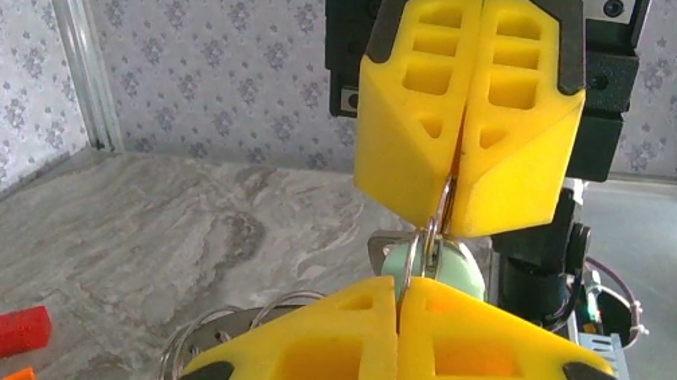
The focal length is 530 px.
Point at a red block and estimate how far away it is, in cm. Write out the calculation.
Pixel: (19, 332)
Opposite edges: (4, 315), (14, 354)
Size in the image = sqrt((14 - 4)**2 + (354 - 315)**2) = 40 px
Real size ~ 3.9 cm
Depth = focal length * real size / size in the image = 530 * 3.9 / 40 = 51.7 cm
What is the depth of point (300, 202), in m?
0.756
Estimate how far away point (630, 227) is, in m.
0.684
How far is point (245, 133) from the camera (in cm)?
94.0
